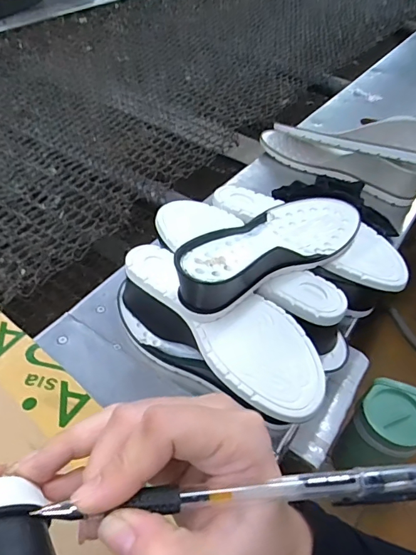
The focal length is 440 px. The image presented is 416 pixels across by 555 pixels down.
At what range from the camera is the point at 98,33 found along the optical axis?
114.8cm

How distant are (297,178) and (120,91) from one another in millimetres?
459

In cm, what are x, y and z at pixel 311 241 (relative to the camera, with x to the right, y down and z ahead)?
(11.1, -3.9, 47.8)

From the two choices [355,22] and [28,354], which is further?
[355,22]

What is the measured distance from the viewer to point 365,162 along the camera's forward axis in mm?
647

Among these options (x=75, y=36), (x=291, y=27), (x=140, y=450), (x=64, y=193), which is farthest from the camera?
(x=291, y=27)

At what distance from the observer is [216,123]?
86.0 cm

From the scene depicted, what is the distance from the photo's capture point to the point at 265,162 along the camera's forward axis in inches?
29.35

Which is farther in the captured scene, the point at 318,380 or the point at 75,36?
the point at 75,36

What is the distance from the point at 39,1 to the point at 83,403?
4.174ft

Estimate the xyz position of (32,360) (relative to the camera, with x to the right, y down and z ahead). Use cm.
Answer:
(-17.1, 8.1, 43.2)

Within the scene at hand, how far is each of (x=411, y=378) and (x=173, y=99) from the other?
1178mm

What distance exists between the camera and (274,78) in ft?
3.343

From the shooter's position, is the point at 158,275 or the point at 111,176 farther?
the point at 111,176

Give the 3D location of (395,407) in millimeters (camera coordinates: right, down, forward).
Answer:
(442, 306, 1046)

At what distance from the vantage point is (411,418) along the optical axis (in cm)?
101.5

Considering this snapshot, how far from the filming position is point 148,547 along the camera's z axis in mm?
153

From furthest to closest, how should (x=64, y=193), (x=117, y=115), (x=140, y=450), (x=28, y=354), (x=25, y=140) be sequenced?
(x=117, y=115) > (x=25, y=140) > (x=64, y=193) > (x=28, y=354) > (x=140, y=450)

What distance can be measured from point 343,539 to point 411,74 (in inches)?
40.59

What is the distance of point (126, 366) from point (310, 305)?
0.633 feet

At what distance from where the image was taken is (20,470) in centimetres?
17.4

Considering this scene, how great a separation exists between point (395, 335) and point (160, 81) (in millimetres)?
1108

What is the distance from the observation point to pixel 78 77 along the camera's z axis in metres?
0.963
